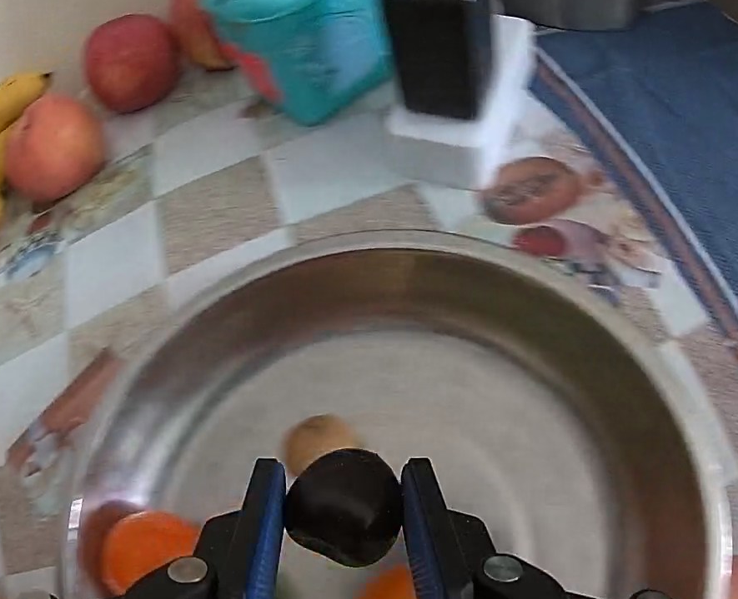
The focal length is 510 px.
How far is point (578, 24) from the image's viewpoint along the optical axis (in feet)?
0.931

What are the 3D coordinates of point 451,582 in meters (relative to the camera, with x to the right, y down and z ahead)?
(0.014, 0.044, 0.071)

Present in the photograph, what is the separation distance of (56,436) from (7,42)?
0.339 metres

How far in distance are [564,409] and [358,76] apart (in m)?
0.203

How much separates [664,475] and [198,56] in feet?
1.162

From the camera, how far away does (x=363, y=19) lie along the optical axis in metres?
0.239

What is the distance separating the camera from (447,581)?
0.234 feet

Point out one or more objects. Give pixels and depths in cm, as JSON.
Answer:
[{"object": "steel bowl", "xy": [549, 304], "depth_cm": 16.9}, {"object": "small dark round fruit", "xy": [344, 506], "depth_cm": 10.9}]

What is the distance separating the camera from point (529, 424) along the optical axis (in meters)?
0.175

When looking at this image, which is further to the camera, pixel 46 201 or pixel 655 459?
pixel 46 201

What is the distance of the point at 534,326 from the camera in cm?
17.6

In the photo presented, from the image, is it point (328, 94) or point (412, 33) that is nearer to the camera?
point (412, 33)

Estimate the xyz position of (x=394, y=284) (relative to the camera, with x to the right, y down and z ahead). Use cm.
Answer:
(0.9, -0.6, 19.4)

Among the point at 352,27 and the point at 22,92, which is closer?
the point at 352,27

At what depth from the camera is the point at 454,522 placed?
91 mm

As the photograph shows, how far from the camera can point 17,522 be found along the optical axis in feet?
0.639

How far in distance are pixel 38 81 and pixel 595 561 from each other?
17.10 inches

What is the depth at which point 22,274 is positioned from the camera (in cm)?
27.3
